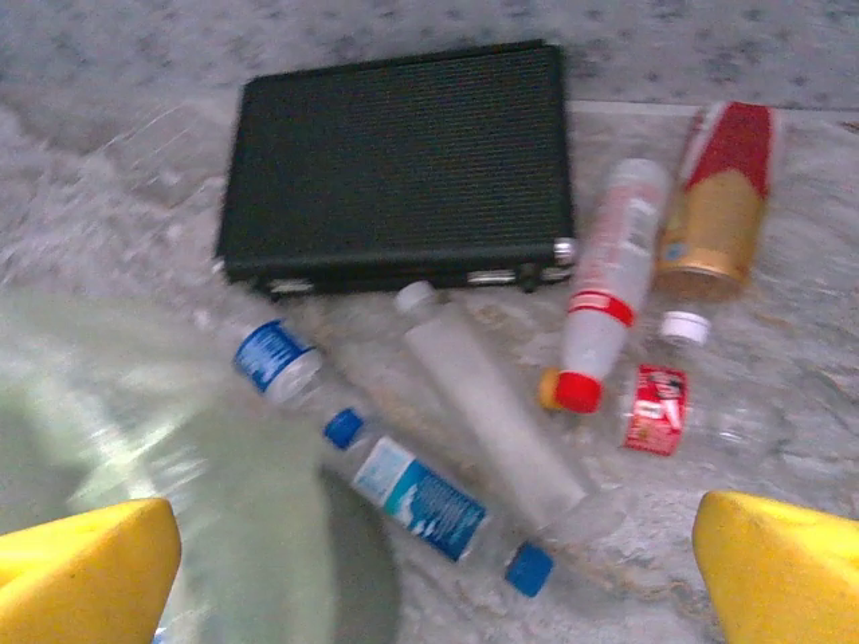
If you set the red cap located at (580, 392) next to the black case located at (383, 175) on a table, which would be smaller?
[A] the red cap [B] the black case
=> [A]
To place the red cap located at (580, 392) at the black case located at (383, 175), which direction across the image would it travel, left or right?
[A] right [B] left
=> [B]
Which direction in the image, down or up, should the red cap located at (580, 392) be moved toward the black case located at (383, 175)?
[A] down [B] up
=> [B]
